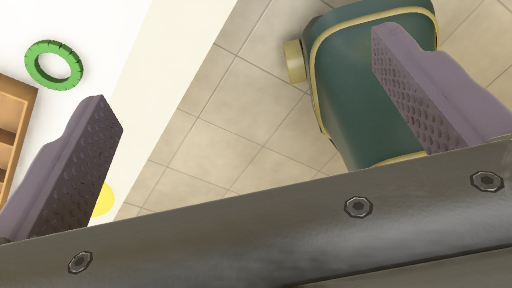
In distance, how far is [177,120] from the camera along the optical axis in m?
1.399

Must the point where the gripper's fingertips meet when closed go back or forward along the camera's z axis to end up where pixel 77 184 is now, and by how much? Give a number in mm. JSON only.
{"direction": "back", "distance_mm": 32}

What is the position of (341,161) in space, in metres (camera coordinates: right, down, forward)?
(0.379, 0.078, 1.591)

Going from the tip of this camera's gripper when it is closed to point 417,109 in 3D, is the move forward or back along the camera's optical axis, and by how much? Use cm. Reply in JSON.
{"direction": "back", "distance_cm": 4.3}

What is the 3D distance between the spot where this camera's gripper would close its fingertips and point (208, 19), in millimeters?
233

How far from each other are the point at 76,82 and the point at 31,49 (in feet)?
0.163

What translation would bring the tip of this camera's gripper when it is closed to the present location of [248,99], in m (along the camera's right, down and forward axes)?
(-0.021, -0.142, 1.208)

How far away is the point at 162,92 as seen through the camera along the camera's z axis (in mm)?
407

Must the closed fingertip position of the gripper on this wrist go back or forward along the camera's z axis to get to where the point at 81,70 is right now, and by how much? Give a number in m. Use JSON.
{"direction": "forward", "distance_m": 0.227}

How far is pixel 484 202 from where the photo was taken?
2.17 inches

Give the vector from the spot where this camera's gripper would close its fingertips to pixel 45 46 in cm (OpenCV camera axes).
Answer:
(-20.0, -7.0, 20.4)

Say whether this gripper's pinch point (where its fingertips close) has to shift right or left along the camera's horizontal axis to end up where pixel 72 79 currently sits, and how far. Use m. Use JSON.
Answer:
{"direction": "left", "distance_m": 0.186}

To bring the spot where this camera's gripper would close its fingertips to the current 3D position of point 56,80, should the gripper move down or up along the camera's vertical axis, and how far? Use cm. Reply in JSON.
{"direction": "up", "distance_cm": 4.2}

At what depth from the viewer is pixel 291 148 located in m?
1.526

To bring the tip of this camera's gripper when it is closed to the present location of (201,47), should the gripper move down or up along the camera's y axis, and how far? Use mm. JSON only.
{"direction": "up", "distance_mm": 75}

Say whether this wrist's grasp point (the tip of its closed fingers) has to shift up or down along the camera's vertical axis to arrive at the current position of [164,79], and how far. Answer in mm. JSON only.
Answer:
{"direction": "up", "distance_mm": 45}

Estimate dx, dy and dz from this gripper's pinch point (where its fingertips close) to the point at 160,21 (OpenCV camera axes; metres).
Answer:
(-0.087, -0.096, 0.206)

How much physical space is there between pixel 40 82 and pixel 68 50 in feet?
0.168

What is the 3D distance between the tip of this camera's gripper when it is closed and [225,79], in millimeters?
1171

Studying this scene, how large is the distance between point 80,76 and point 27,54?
0.168 feet
